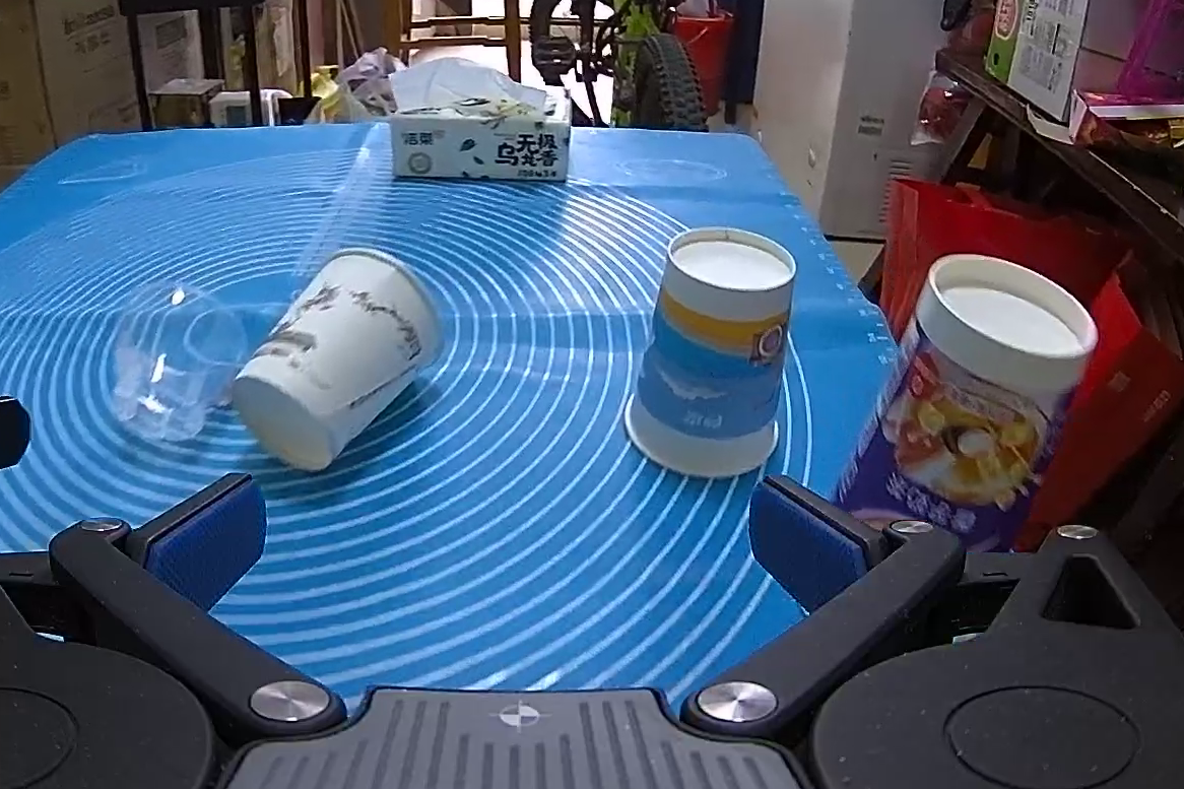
gripper opening for the blue-and-white paper cup at (704, 407) ... 52 mm
depth at the bicycle at (648, 77) ... 850 mm
the tissue box at (467, 141)-the white paper cup at (359, 329) closer to camera ... The white paper cup
real length of the tissue box at (467, 141) ... 128 mm
camera-to-blue-and-white paper cup at (704, 407) distance ... 281 mm
